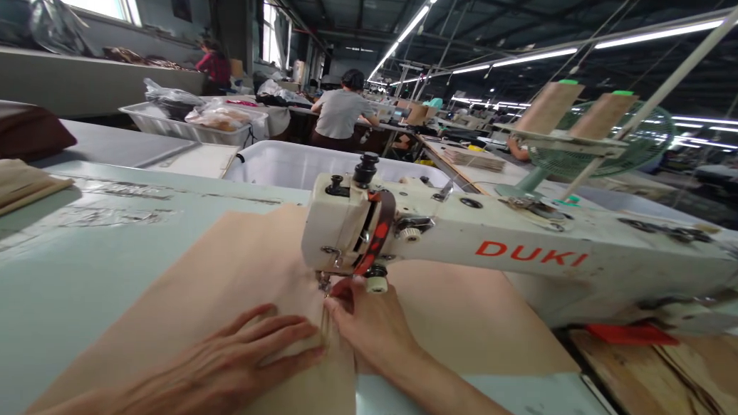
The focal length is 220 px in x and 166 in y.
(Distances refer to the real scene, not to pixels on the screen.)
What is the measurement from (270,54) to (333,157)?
7.72 m

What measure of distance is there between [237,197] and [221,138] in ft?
3.50

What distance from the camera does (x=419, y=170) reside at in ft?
3.81

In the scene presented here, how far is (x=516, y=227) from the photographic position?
0.20 metres

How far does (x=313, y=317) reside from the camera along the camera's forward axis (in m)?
0.28

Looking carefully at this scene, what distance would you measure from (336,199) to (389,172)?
1.07 m

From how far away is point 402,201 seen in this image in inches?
7.32

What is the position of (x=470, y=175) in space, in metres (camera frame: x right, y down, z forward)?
(0.592, -0.257, 1.312)

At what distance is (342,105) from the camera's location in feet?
4.76

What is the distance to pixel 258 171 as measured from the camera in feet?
3.21

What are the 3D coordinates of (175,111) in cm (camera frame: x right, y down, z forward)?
(-113.6, -74.9, 114.1)

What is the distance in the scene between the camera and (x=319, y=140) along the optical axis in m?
1.73

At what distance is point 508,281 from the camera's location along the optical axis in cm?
35.4

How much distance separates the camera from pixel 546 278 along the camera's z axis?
0.30 m

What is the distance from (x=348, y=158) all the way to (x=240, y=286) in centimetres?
99.0

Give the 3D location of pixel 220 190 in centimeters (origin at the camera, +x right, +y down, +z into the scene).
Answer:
(-33.0, -5.0, 46.3)
